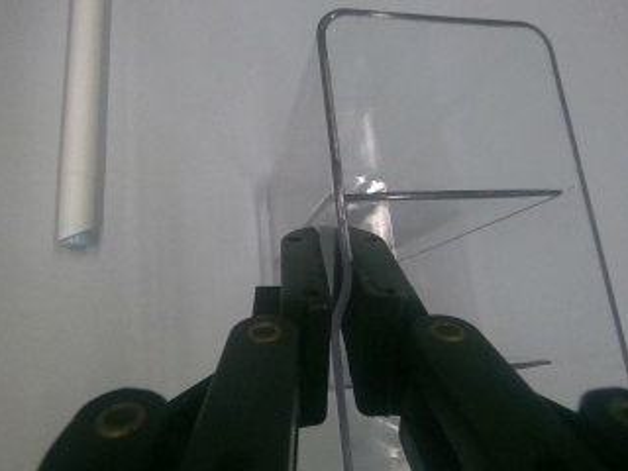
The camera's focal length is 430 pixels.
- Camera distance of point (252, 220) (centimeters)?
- Approx. 19.2 cm
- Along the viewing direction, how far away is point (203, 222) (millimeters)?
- Approx. 186 mm
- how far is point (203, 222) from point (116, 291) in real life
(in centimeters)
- Approx. 4.6 cm
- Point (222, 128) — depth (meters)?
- Approx. 0.198 m
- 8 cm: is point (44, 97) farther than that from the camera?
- Yes
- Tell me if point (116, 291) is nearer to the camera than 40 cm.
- Yes
